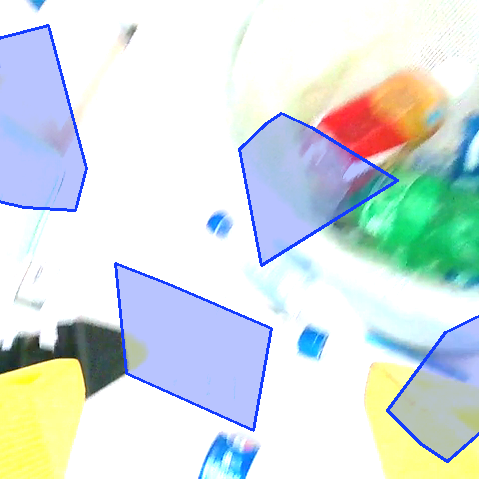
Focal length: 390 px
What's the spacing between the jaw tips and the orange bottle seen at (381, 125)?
The orange bottle seen at (381, 125) is 24.2 cm away.
